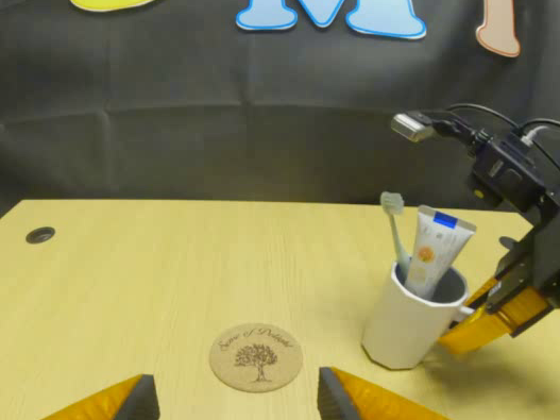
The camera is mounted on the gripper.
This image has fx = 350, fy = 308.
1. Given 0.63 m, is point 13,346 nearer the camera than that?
yes
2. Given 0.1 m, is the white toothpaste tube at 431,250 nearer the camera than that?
no
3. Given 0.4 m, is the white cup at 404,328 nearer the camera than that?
yes
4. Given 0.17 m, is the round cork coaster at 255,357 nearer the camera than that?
no
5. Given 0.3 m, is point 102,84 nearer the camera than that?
no
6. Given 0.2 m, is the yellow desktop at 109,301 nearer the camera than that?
no
